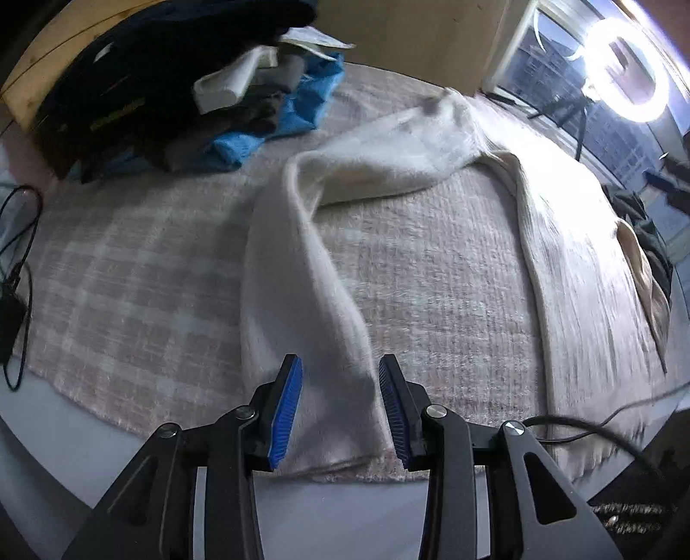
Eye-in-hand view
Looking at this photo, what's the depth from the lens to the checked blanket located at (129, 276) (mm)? Its depth is about 141 mm.
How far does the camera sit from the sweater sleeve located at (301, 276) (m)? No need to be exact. 0.13 m from the camera.
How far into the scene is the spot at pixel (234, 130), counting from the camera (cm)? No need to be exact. About 17 cm from the camera.
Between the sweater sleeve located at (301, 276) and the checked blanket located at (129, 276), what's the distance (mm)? They're about 129 mm apart.
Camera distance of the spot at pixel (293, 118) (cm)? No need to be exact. 20 cm or so.
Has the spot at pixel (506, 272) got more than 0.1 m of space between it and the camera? yes
